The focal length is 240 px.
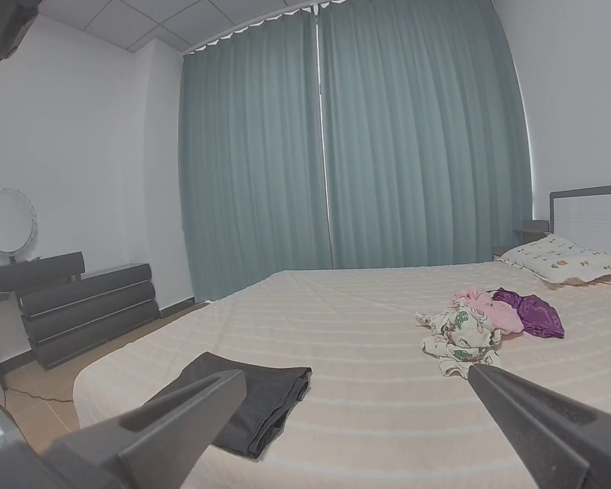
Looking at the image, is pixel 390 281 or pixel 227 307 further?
pixel 390 281

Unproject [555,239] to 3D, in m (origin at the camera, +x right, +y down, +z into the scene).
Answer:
(1.503, -0.040, 1.013)

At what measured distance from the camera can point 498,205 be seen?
1.53 metres

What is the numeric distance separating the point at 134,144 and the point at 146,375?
244.7 cm

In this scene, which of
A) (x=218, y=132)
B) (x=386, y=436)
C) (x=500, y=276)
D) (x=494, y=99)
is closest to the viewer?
(x=386, y=436)

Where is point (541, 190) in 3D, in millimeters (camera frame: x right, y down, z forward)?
(1713, -419, 1261)

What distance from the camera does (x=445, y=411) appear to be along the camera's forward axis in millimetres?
333

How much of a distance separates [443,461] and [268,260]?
7.040 feet

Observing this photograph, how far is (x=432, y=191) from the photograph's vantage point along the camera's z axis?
1.70 meters

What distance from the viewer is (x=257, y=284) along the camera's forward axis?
1.55 m

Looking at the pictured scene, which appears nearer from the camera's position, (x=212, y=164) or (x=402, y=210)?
(x=402, y=210)

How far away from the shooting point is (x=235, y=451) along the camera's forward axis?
32.8 centimetres

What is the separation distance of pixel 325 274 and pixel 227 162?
150.9cm

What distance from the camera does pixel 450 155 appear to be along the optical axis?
1.61 metres

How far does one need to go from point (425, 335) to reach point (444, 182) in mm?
1471

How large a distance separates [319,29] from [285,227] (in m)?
1.89

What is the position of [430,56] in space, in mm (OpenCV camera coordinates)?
(956, -1569, 1541)

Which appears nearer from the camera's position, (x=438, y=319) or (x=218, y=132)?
(x=438, y=319)

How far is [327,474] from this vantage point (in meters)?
0.27

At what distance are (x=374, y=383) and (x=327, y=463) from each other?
0.22 m

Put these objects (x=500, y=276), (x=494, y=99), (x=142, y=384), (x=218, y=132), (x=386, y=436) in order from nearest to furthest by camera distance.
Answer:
(x=386, y=436)
(x=142, y=384)
(x=500, y=276)
(x=494, y=99)
(x=218, y=132)

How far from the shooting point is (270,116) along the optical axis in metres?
2.12

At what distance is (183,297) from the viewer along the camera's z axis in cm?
255.4
